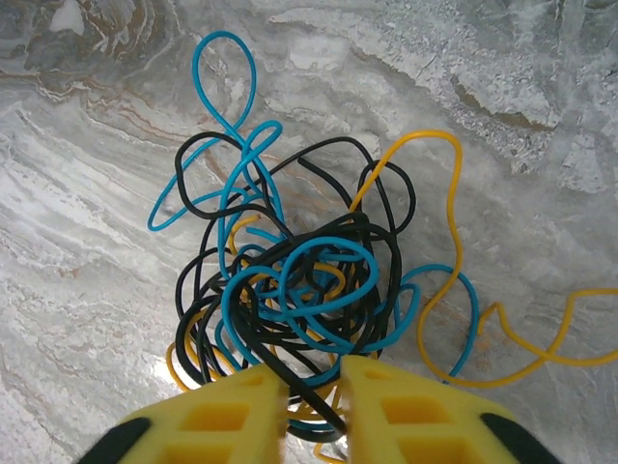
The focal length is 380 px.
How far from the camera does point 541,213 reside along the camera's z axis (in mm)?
130

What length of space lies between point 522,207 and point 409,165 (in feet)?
0.137

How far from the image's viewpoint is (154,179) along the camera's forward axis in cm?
16.9

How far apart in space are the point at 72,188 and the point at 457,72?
0.583 feet

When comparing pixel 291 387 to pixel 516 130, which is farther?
pixel 516 130

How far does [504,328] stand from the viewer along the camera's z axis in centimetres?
13.0

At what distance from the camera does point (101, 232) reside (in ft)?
0.569

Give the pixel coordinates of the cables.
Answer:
(300, 281)

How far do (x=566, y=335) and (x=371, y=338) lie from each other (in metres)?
0.069

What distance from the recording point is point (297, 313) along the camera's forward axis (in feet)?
0.339

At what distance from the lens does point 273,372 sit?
0.081m

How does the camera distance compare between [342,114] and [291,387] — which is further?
[342,114]

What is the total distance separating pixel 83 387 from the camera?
0.556 feet

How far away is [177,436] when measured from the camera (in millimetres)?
59

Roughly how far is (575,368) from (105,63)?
0.233m

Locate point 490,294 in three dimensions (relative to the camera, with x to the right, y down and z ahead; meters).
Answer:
(0.063, 0.022, 0.132)

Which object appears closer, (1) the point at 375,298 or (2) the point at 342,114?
(1) the point at 375,298

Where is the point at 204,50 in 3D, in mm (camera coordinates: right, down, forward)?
(-47, -81, 167)
